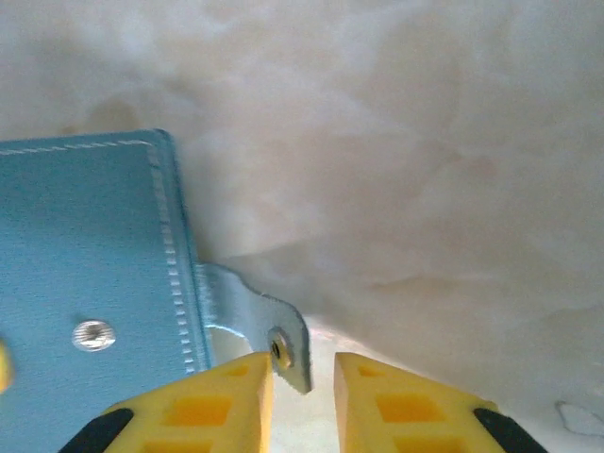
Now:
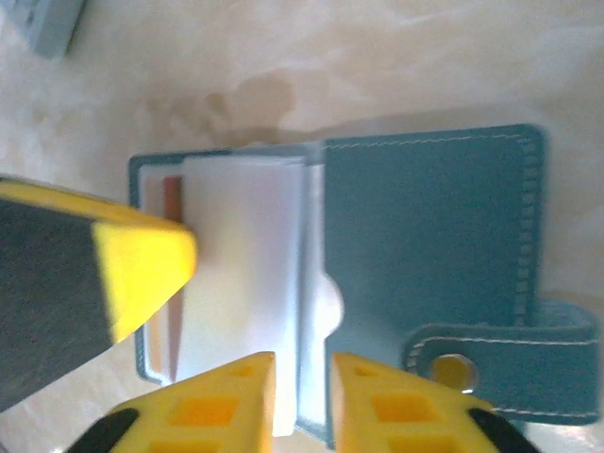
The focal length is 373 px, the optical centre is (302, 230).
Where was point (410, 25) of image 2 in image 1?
[225, 29]
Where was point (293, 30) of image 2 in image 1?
[123, 51]
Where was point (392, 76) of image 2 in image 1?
[220, 85]
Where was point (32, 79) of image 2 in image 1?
out of view
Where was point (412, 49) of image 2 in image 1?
[232, 54]
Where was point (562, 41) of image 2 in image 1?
[360, 26]
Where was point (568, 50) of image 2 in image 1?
[367, 34]
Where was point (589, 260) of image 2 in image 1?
[431, 242]
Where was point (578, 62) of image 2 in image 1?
[378, 45]
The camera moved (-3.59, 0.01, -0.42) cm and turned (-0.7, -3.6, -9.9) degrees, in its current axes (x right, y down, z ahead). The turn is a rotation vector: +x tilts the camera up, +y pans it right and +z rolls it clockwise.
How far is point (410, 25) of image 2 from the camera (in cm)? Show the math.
Match in image 1: (225, 29)
Lens distortion: small
With the camera's turn undone = (225, 29) rotated by (0.7, 3.6, 9.9) degrees = (284, 16)
Disparity in x = 284 − 410 = -126 px
Pixels from centre = 284 − 302 = -18 px
Depth = (focal length × move right − pixels from centre × move ahead) ÷ disparity = (373 × (-3.59) − (-18) × (-0.42)) ÷ (-126) = (-1339.07 − 7.56) ÷ (-126) = -1346.63 ÷ (-126) = 10.7 cm
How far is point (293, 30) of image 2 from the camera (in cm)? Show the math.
Match in image 1: (123, 51)
Lens distortion: small
With the camera's turn undone = (123, 51) rotated by (0.7, 3.6, 9.9) degrees = (183, 24)
Disparity in x = 183 − 293 = -110 px
Pixels from centre = 183 − 302 = -119 px
Depth = (focal length × move right − pixels from centre × move ahead) ÷ disparity = (373 × (-3.59) − (-119) × (-0.42)) ÷ (-110) = (-1339.07 − 49.98) ÷ (-110) = -1389.05 ÷ (-110) = 12.6 cm
